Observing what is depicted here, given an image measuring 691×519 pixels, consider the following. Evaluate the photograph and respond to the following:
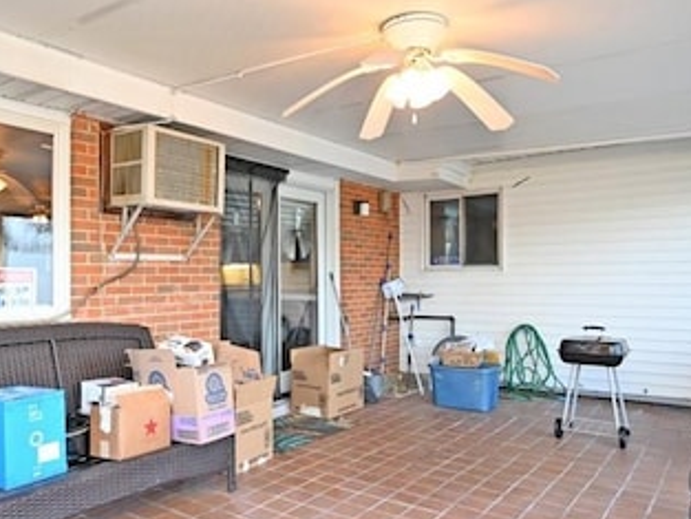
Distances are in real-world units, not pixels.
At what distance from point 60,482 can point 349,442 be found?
2441mm

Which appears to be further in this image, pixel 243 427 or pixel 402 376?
pixel 402 376

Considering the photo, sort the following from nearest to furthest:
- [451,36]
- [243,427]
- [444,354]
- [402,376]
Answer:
[451,36]
[243,427]
[444,354]
[402,376]

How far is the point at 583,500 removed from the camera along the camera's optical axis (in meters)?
3.54

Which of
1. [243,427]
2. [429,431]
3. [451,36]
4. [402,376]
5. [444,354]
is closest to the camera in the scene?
[451,36]

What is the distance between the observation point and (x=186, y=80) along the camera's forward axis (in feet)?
11.9

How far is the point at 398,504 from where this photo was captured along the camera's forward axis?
335 cm

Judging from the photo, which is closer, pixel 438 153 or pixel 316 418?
pixel 316 418

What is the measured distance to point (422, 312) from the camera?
24.7 feet

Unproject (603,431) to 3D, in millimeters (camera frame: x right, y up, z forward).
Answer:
(2051, -1404, 5124)

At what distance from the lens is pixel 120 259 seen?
3.84 metres

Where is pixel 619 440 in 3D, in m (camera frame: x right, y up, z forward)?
(2.02, -1.37, 4.78)

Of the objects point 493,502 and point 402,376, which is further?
point 402,376

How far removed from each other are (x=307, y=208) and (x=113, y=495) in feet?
13.3

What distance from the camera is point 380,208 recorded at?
734 centimetres

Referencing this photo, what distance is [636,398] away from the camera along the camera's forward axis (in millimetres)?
6335

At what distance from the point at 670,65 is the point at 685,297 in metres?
3.08

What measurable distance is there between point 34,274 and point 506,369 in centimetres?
517

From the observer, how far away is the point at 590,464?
4.21m

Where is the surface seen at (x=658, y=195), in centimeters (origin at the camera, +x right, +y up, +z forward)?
(298, 61, 625)

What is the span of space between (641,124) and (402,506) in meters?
3.63

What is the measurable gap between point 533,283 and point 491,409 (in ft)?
5.71

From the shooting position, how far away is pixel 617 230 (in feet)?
21.1
